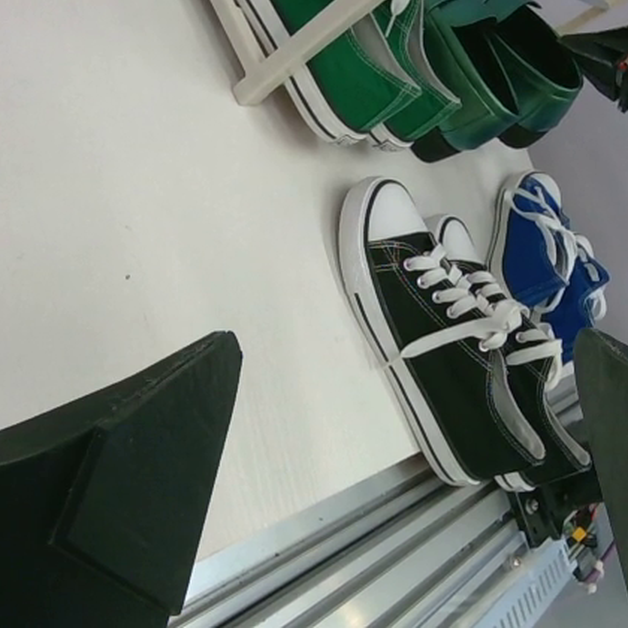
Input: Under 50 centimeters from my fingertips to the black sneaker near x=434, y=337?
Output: yes
